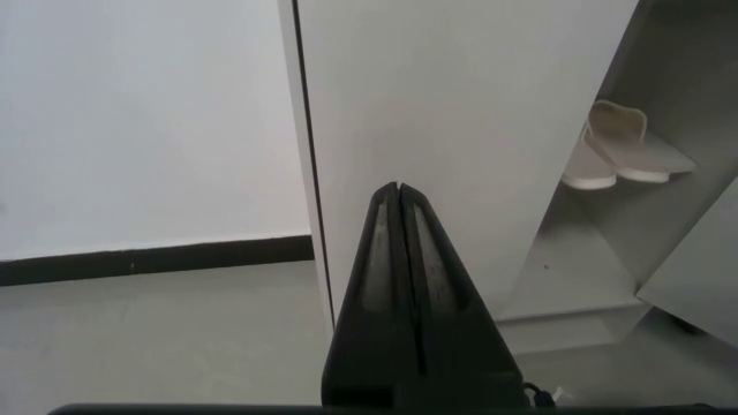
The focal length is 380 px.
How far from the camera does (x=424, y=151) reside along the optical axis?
1.078 ft

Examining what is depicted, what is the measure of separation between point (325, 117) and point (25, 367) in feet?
2.509

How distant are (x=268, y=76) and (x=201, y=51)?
9.4 centimetres

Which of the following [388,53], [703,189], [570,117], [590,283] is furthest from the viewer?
[590,283]

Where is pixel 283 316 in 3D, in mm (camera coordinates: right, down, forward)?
(-162, 197, 723)

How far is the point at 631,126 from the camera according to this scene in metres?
0.523

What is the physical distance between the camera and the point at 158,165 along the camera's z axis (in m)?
0.636

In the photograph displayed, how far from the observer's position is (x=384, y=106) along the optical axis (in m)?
0.292

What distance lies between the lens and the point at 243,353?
676 mm

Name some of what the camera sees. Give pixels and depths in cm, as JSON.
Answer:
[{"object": "floor", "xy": [162, 334], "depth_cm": 69.8}]

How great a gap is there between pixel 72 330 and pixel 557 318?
86.4cm

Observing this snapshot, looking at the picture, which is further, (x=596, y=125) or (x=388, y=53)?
(x=596, y=125)

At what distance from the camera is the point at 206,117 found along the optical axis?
589 mm

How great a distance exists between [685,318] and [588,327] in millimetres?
152

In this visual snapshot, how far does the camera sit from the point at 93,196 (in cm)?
66.2

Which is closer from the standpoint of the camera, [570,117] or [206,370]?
[570,117]

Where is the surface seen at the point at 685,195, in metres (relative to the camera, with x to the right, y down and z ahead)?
(0.435, -0.025, 0.512)

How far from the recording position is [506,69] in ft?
0.945
